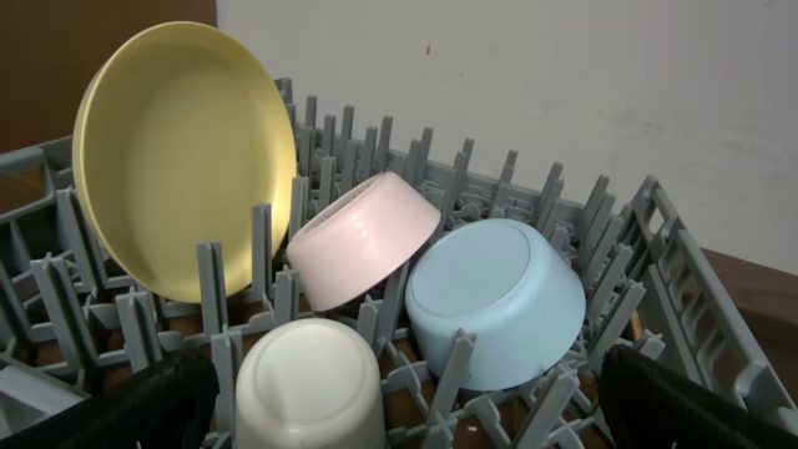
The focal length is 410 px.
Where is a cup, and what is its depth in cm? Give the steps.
Position in the image: (312, 381)
Endpoints: (237, 383), (379, 383)
Span in the image = 379 - 237 = 142 px
Physical span ≈ 5.6 cm
Depth = focal length · physical span / span in the image = 410 · 5.6 / 142 = 16.2 cm
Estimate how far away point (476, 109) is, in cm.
57.1
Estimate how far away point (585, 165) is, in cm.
55.8
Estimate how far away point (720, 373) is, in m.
0.25
